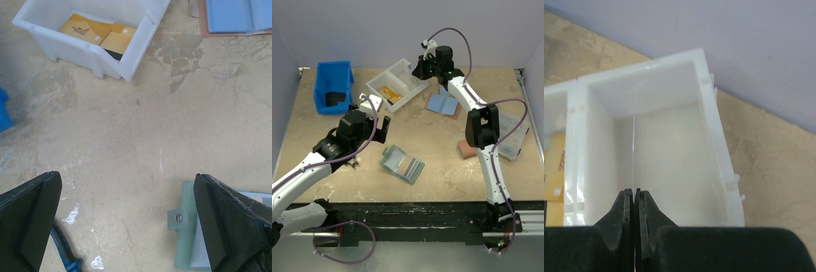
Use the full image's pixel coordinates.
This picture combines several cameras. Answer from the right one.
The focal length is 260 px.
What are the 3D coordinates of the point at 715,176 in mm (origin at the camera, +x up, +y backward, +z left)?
(-33, -216, -28)

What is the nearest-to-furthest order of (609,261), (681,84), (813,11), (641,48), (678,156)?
(609,261) → (813,11) → (681,84) → (678,156) → (641,48)

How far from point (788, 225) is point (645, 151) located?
15.4 centimetres

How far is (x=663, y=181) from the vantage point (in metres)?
0.271

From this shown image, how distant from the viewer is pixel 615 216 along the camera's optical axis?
0.093 meters

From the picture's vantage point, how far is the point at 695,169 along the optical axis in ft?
0.894

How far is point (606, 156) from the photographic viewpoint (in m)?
0.251

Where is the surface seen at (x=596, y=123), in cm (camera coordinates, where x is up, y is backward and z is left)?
(1.2, -23.8, 8.0)

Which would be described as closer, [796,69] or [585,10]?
[796,69]

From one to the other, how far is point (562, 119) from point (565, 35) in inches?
6.84

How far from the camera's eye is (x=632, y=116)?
30.1 centimetres

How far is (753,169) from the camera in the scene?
27.0cm

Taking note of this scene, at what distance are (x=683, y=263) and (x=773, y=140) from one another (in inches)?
10.46

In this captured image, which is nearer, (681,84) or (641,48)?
(681,84)

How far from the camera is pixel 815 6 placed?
182 millimetres

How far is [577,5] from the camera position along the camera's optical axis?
35.5 centimetres
